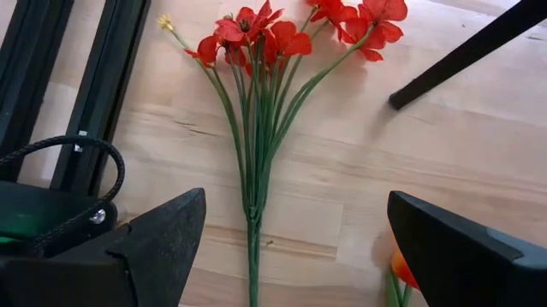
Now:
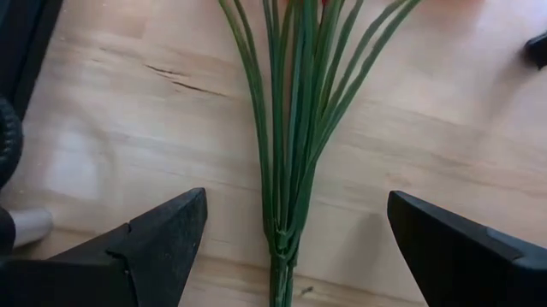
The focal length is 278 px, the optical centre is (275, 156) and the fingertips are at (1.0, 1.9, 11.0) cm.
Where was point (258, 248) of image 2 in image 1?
[240, 219]
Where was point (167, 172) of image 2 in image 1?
[186, 180]
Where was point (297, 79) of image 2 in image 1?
[256, 122]
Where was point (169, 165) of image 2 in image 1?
[187, 176]
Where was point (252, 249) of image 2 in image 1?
[237, 220]
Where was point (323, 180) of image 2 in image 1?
[278, 181]
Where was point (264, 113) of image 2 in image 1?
[241, 144]
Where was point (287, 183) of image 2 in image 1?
[255, 183]
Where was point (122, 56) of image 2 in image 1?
[160, 116]
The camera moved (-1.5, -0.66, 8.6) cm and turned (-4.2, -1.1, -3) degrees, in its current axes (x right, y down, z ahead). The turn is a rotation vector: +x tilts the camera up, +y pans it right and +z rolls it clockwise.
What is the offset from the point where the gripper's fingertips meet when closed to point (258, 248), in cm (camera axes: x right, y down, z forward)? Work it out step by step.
Same point in image 1: (240, 219)
Lens distortion: small
Corrected for the turn = (240, 219) rotated by (4.2, 1.1, 3) degrees = (243, 196)
Shift in y = 196 - 248 = -52 px
Pixels from centre = 196 - 156 = 40 px
Depth = (focal length * move down - pixels from centre * move ahead) / shift = (278 * (-0.66) - 40 * 8.6) / (-52) = (-183.48 - 344) / (-52) = -527.48 / (-52) = 10.1 cm
Right of the camera = (x - centre x) * depth / focal length = (258 - 275) * 10.1 / 278 = -0.6 cm
Down from the camera = (y - centre y) * depth / focal length = (248 - 156) * 10.1 / 278 = 3.3 cm
Offset = (right, down, depth) - fingertips = (-0.6, 3.3, 10.1) - (1.0, 1.9, 11.0) = (-1.6, 1.4, -0.9) cm
Between the fingers? maybe
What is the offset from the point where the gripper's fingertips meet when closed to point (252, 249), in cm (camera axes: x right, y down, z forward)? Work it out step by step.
Same point in image 1: (237, 220)
Lens distortion: small
Corrected for the turn = (237, 220) rotated by (4.2, 1.1, 3) degrees = (240, 197)
Shift in y = 197 - 249 = -52 px
Pixels from centre = 197 - 156 = 41 px
Depth = (focal length * move down - pixels from centre * move ahead) / shift = (278 * (-0.66) - 41 * 8.6) / (-52) = (-183.48 - 352.6) / (-52) = -536.08 / (-52) = 10.3 cm
Right of the camera = (x - centre x) * depth / focal length = (252 - 275) * 10.3 / 278 = -0.9 cm
Down from the camera = (y - centre y) * depth / focal length = (249 - 156) * 10.3 / 278 = 3.4 cm
Offset = (right, down, depth) - fingertips = (-0.9, 3.4, 10.3) - (1.0, 1.9, 11.0) = (-1.9, 1.5, -0.7) cm
Between the fingers? maybe
